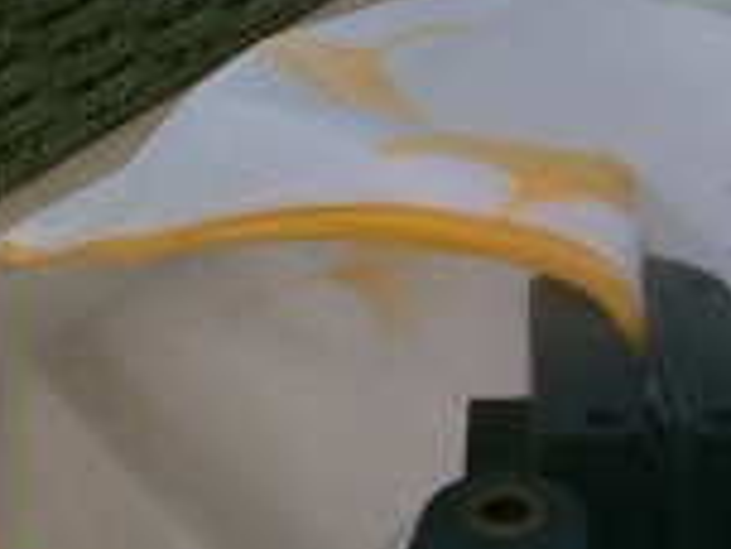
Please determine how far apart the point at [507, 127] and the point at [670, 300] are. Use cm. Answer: About 19.3 centimeters
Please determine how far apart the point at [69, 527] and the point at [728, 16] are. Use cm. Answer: About 22.1 centimeters
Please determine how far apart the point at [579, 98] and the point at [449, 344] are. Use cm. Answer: About 9.1 centimeters
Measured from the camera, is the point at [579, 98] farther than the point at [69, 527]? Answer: Yes
